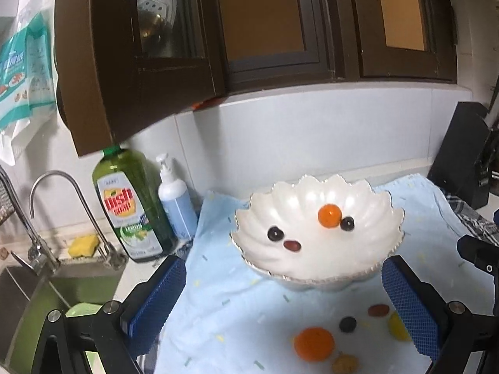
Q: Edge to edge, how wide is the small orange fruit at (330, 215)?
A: 45 millimetres
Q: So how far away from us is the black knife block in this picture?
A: 388 millimetres
